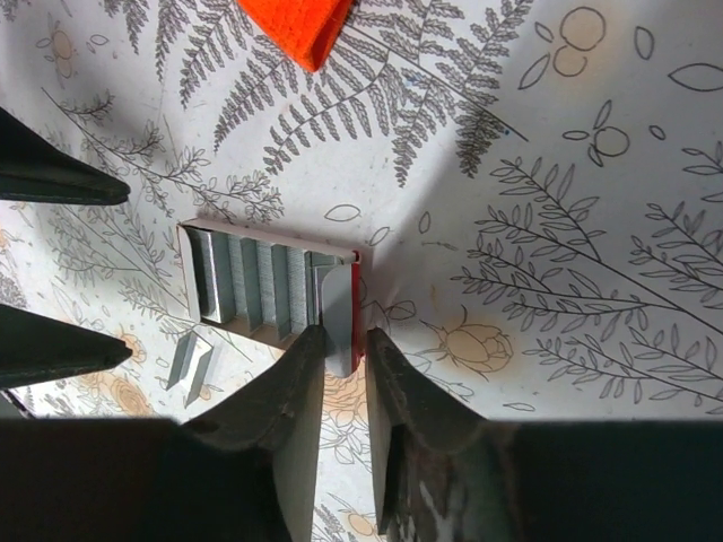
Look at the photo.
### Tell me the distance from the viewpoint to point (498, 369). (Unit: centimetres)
14.2 centimetres

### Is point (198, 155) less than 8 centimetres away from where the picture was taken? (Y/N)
N

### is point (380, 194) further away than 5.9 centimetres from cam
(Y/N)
Y

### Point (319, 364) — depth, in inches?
4.7 inches

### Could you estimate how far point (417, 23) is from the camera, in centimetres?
11.7 centimetres

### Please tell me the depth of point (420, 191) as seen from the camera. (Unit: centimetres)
13.3 centimetres

